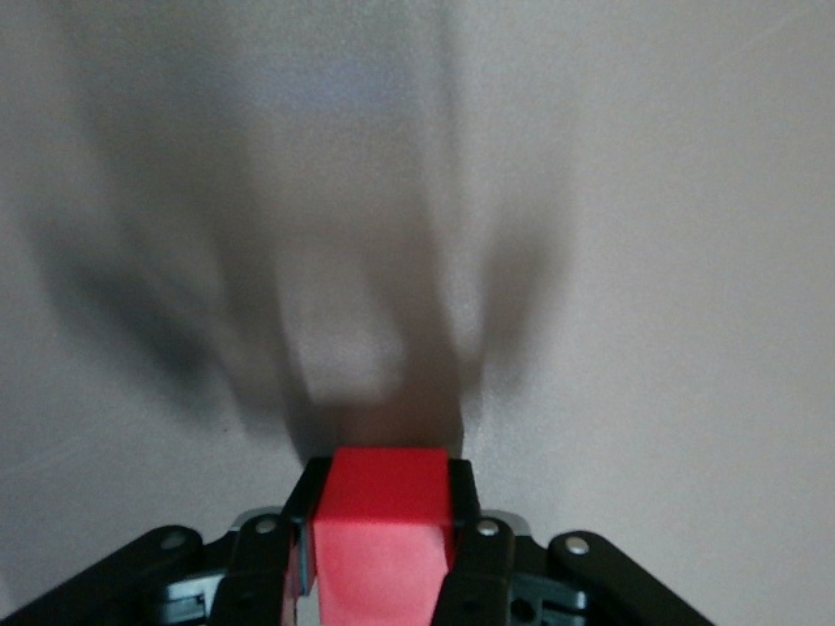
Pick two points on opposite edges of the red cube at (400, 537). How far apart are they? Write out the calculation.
Physical span ≈ 3.3 cm
Opposite edges: (311, 537), (449, 537)
Apparent span = 449 - 311 = 138 px
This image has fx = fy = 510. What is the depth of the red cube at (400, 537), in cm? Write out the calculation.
Depth = focal length · physical span / apparent span = 510 · 3.3 / 138 = 12.2 cm
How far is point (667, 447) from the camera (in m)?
0.160
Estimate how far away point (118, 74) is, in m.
0.116
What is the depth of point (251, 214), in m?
0.125
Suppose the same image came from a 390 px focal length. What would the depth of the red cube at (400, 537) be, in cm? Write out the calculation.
Depth = focal length · physical span / apparent span = 390 · 3.3 / 138 = 9.3 cm
